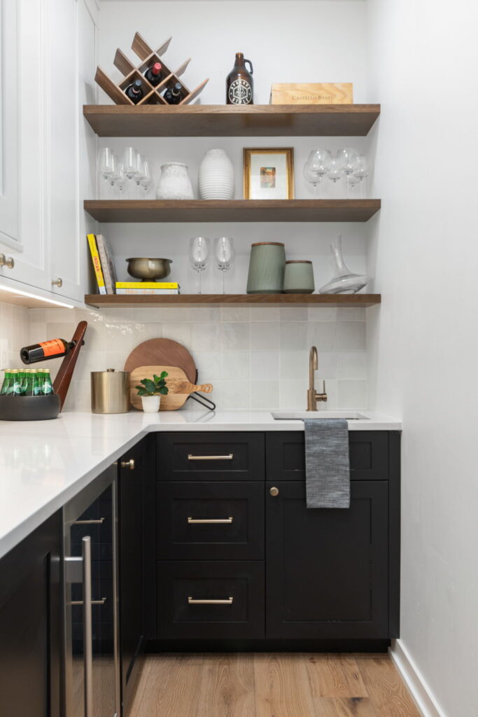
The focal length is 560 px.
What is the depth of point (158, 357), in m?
2.69
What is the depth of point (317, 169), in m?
2.49
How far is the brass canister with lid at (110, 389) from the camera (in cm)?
245.1
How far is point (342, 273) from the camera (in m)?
2.52
